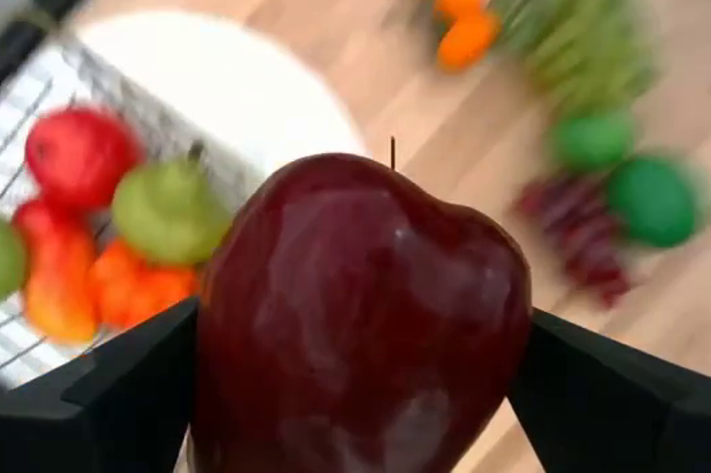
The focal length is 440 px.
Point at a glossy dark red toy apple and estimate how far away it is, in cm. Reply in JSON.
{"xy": [366, 316], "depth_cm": 7.1}
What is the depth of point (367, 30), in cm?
38.0
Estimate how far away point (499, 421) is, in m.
0.39
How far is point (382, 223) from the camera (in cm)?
7.2
